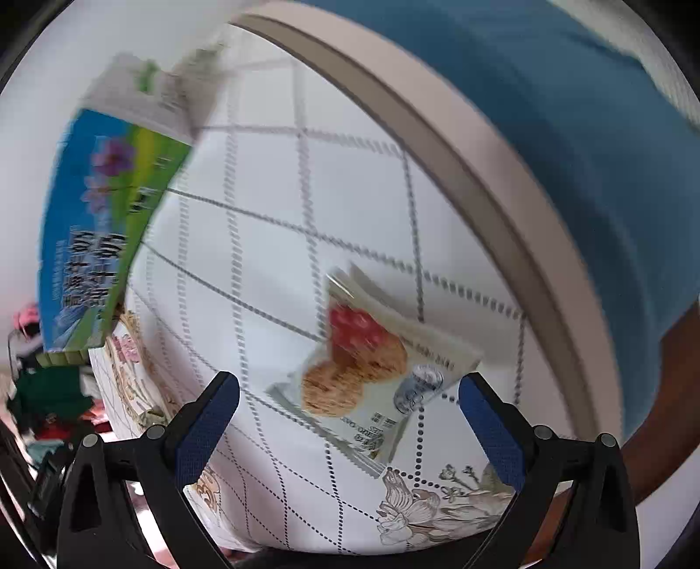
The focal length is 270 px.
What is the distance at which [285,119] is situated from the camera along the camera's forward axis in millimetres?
140

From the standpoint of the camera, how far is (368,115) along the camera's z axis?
0.119 metres

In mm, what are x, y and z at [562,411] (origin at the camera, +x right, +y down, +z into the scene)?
(100, 53, 89)

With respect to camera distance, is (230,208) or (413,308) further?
(230,208)

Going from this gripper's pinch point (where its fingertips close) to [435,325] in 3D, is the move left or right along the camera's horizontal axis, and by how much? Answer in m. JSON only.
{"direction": "right", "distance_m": 0.038}

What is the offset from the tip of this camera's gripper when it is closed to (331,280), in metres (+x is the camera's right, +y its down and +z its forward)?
(-0.010, -0.045, 0.007)

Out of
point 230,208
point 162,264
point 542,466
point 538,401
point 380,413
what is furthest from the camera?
point 162,264

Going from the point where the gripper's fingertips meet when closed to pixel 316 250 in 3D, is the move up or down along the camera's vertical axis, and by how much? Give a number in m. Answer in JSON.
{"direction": "up", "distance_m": 0.061}

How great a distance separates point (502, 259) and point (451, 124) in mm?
69

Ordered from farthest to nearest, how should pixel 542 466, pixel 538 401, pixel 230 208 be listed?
pixel 230 208, pixel 538 401, pixel 542 466

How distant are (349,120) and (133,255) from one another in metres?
0.245

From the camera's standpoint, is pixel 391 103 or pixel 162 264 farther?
pixel 162 264

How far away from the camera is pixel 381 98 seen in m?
0.115

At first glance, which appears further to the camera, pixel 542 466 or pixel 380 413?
pixel 380 413

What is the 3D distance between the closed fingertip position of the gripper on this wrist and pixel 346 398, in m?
0.018

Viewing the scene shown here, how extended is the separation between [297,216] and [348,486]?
16.5 centimetres

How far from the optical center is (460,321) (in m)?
0.110

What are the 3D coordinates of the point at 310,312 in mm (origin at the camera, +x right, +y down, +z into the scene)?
(-20, 8, 142)

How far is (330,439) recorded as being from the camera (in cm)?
14.3

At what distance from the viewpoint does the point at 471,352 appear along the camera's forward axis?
0.108 meters

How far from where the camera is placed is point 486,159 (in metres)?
0.100

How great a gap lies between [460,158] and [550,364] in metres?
0.102

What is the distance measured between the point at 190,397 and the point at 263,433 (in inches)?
3.88

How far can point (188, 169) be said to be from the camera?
180 millimetres

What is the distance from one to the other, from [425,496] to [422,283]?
0.396 feet

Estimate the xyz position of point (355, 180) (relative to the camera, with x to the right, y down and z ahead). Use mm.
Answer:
(3, -58, 126)

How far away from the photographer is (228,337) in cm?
17.2
